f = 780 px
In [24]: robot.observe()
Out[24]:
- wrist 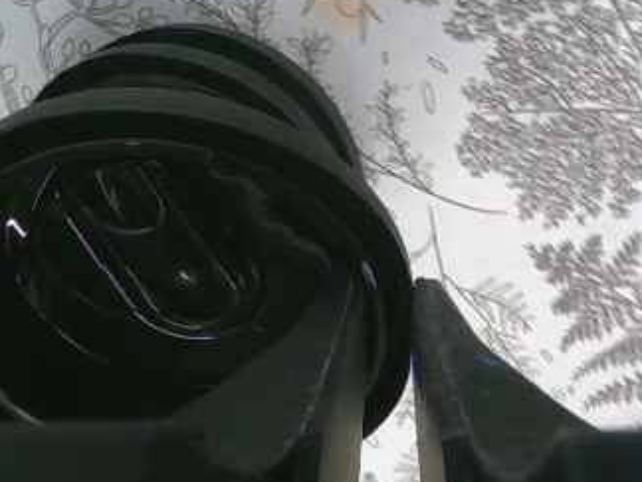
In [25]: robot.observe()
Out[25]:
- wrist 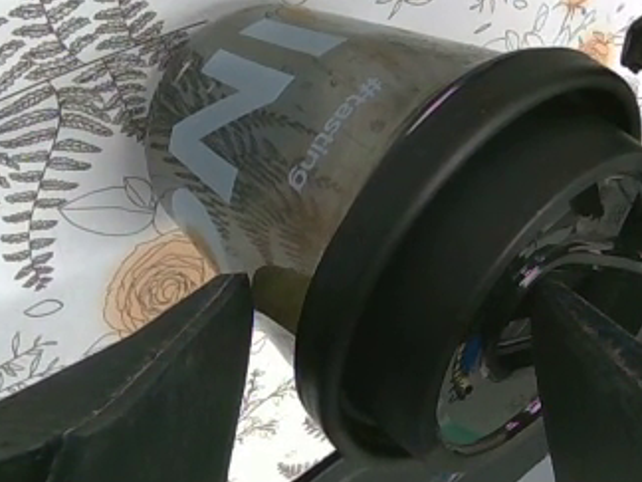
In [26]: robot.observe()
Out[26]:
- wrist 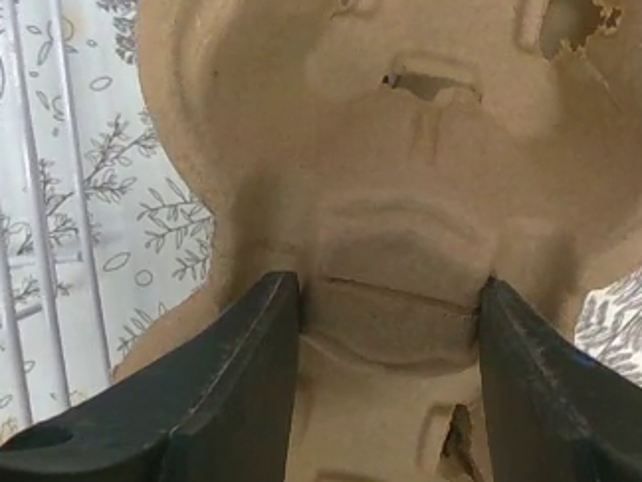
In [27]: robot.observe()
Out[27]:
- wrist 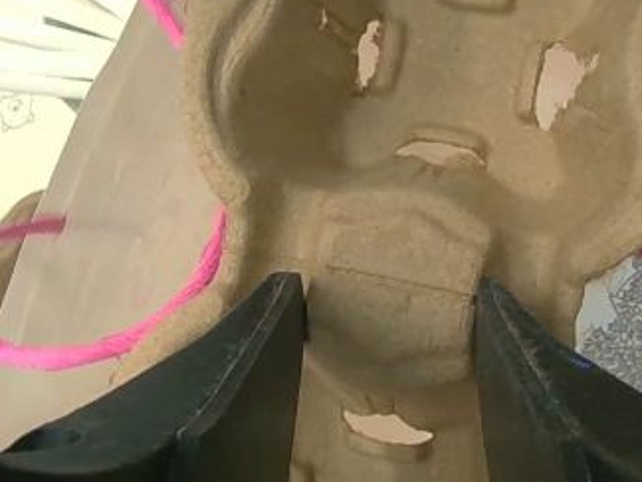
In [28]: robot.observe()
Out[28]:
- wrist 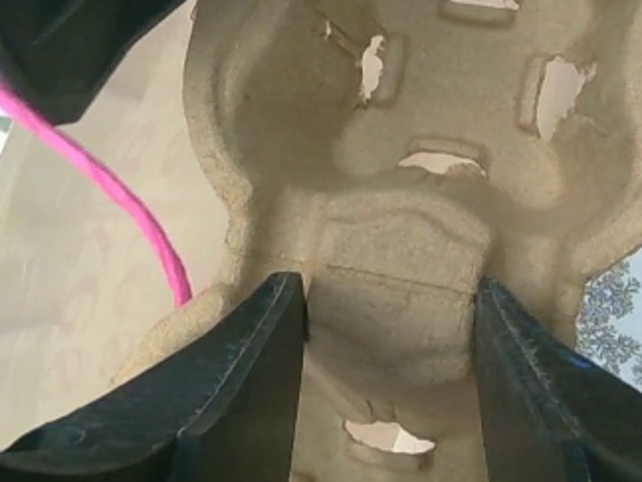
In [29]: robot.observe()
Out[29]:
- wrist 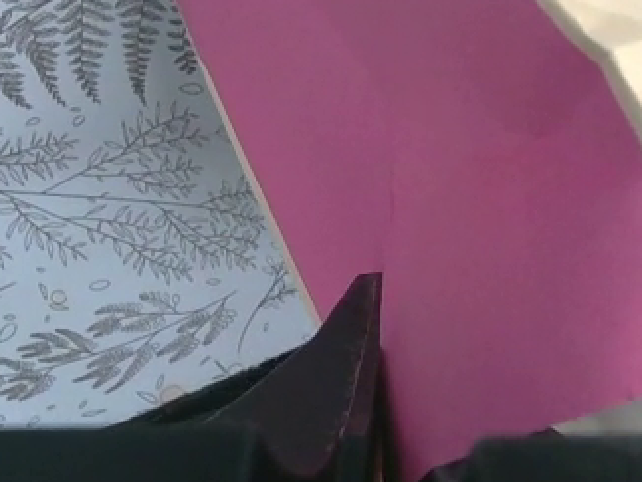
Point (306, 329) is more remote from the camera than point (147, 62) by 5cm.
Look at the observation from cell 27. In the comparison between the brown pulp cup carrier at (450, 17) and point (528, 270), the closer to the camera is point (528, 270).
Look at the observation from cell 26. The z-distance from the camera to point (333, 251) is 14cm.
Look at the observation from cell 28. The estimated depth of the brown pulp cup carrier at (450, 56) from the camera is 18cm.
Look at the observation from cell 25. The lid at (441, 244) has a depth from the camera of 12cm.
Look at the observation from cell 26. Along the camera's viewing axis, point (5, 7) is 27cm out.
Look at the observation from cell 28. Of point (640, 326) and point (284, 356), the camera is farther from point (640, 326).
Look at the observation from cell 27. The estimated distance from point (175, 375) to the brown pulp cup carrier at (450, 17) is 11cm.
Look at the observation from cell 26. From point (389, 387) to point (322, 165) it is 5cm.
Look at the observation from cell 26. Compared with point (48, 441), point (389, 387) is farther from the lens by 8cm.
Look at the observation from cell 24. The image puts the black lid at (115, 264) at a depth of 16cm.
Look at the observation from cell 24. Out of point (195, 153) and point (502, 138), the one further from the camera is point (502, 138).
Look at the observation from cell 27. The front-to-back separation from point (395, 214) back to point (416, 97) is 3cm.
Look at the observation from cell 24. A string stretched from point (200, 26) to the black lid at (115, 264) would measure 8cm.
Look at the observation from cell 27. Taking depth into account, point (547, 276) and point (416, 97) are 6cm apart.
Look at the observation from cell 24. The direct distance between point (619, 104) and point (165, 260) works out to 13cm.
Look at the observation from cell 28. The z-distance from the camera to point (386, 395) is 16cm.
